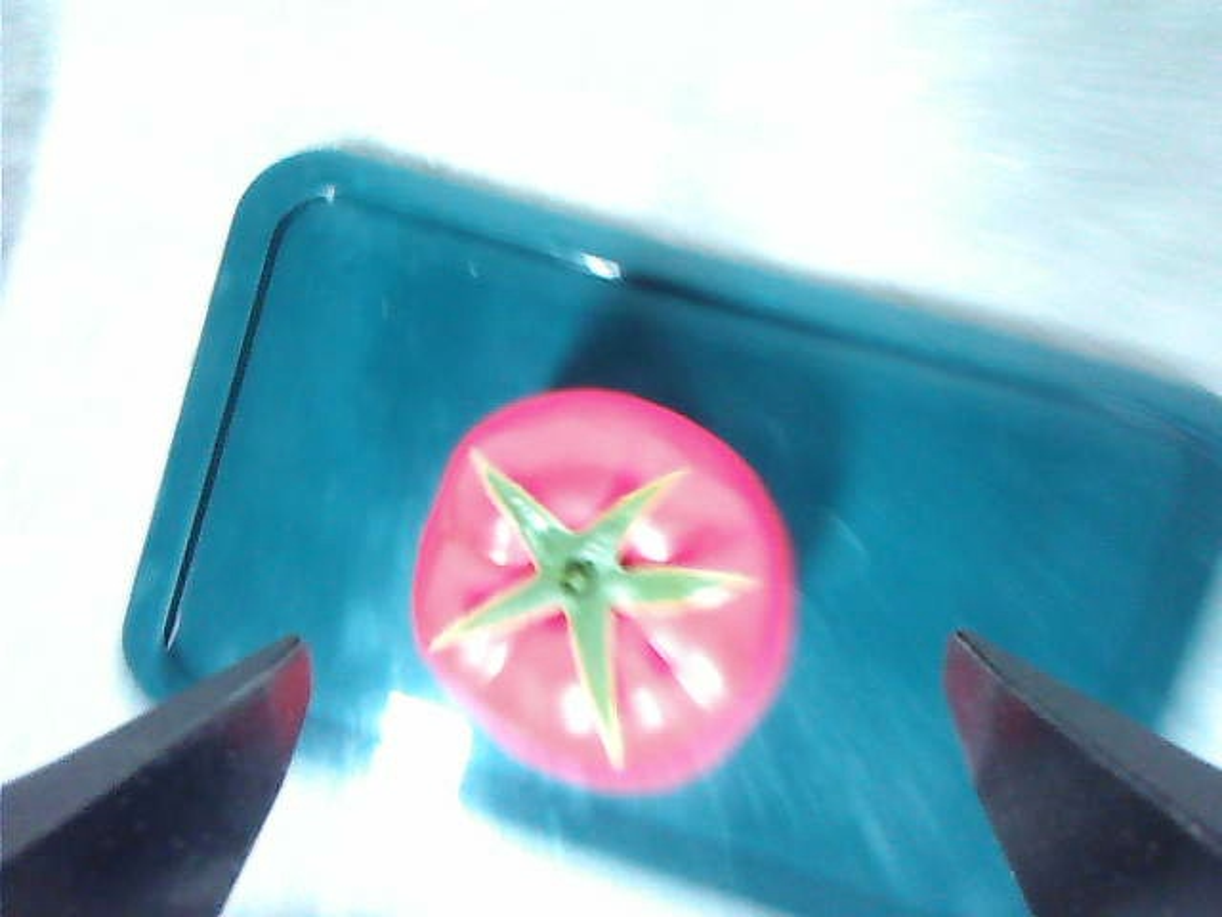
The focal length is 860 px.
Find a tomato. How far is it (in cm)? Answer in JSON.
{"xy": [604, 591], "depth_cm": 15.6}
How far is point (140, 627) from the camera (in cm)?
22.8
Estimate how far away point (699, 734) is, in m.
0.16
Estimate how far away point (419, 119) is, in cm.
22.2
